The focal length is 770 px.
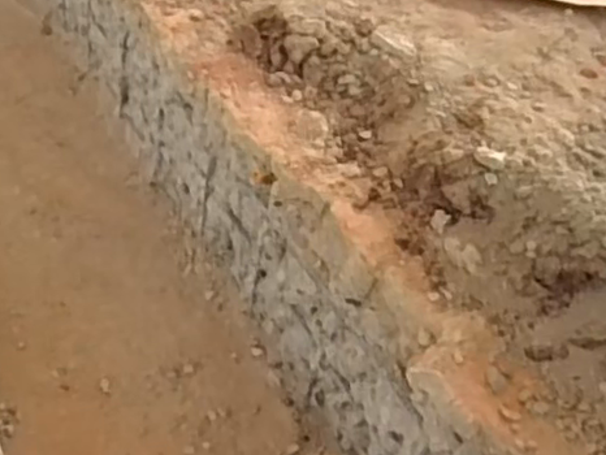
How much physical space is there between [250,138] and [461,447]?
1.509ft

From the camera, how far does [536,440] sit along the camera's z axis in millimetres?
731

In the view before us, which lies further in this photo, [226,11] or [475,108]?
[226,11]

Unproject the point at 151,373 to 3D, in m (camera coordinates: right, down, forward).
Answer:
(-0.206, 0.199, 1.045)

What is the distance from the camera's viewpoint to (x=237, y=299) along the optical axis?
3.670 feet

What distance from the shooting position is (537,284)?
0.822 meters

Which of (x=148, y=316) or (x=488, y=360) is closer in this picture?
(x=488, y=360)

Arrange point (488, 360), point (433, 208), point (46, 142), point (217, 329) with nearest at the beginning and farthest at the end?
point (488, 360)
point (433, 208)
point (217, 329)
point (46, 142)

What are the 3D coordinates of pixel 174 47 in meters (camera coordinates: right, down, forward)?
(-0.188, -0.265, 1.112)

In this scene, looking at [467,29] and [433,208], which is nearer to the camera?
[433,208]

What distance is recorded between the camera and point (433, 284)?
0.847 m

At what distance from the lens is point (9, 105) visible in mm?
1433

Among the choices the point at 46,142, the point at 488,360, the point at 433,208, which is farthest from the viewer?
the point at 46,142

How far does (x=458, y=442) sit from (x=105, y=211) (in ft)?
2.378

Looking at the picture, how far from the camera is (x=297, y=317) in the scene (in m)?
0.989

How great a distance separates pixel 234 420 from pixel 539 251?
1.443 feet

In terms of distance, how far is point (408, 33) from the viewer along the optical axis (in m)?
1.160

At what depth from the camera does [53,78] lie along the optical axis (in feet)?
4.920

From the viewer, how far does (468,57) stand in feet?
3.663

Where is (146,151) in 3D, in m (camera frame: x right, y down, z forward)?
(-0.274, -0.133, 1.327)

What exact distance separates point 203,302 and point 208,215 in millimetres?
129

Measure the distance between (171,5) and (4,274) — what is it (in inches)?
19.38

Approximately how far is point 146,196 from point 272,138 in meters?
0.365
